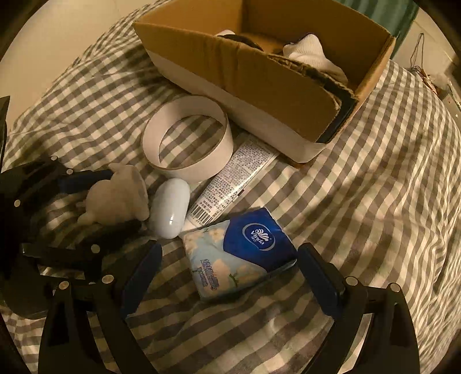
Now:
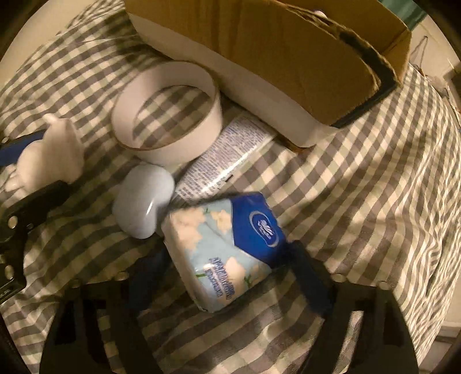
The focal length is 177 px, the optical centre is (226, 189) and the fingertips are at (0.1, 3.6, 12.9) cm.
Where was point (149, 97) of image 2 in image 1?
[171, 126]
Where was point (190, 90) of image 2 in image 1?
[205, 119]
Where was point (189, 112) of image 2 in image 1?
[205, 139]
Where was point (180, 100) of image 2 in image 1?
[198, 128]
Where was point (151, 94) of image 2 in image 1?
[173, 123]
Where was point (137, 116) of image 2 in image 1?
[162, 142]
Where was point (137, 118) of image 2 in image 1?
[162, 143]
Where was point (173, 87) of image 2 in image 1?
[191, 117]
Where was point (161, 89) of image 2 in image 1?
[181, 119]
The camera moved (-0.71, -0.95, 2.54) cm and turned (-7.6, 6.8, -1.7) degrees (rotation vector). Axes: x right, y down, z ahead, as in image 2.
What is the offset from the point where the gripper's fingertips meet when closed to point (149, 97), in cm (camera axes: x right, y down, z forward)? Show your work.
Match in image 1: (171, 126)
Lens distortion: too large to triangulate
Depth by eye ≈ 13.7 cm
Right of the camera ≈ -7.1 cm
Down from the camera ≈ -8.5 cm
Offset = (right, down, depth) - fingertips = (-7.1, -8.5, 13.7) - (0.1, 3.6, 12.9) = (-7.2, -12.1, 0.8) cm
Between the fingers? no
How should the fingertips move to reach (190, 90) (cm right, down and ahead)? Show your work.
Match in image 1: (205, 119)
Lens distortion: too large to triangulate
Depth by eye ≈ 13.7 cm
Right of the camera ≈ -3.3 cm
Down from the camera ≈ -8.7 cm
Offset = (right, down, depth) - fingertips = (-3.3, -8.7, 13.7) - (0.1, 3.6, 12.9) = (-3.4, -12.3, 0.8) cm
Between the fingers? no
